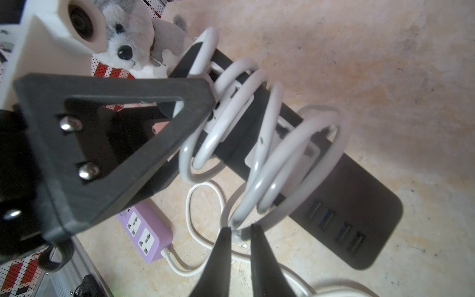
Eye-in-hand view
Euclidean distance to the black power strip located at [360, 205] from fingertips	3 inches.
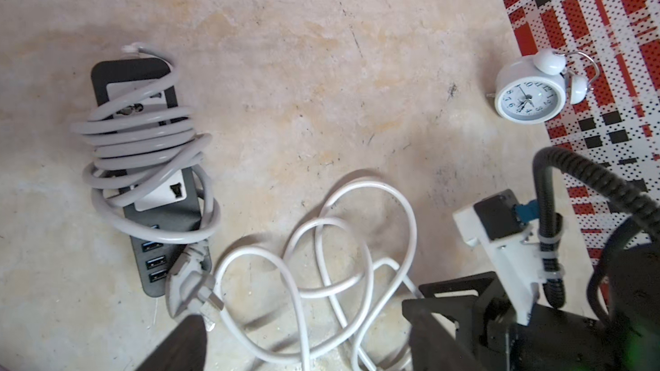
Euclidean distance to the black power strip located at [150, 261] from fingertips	7 inches.
